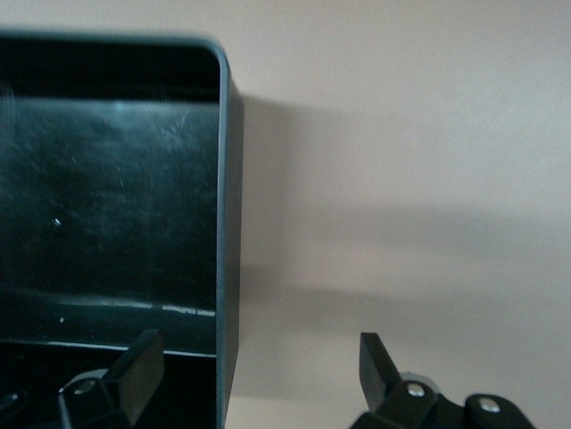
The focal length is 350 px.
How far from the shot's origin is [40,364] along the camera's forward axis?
0.933ft

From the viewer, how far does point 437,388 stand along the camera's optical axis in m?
0.30

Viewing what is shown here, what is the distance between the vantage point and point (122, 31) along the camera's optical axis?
0.25m

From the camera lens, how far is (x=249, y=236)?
11.06 inches

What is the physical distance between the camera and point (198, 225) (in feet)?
0.92

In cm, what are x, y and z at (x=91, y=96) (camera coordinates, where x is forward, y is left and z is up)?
(26.2, 15.0, 9.1)

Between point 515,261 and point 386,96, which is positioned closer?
point 386,96

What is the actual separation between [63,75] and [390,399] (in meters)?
0.28

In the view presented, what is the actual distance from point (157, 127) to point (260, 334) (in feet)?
0.62

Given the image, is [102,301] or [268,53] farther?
[102,301]

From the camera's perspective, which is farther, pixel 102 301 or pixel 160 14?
pixel 102 301

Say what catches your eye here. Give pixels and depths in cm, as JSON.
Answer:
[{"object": "black box", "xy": [227, 223], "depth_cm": 18.4}]

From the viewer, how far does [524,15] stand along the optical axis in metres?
0.24

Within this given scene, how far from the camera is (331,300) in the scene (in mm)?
289

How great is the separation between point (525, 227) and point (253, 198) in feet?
0.71

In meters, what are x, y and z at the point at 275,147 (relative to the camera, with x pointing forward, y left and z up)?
(0.266, 0.010, 0.052)

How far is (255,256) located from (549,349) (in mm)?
262

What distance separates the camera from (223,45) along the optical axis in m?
0.25
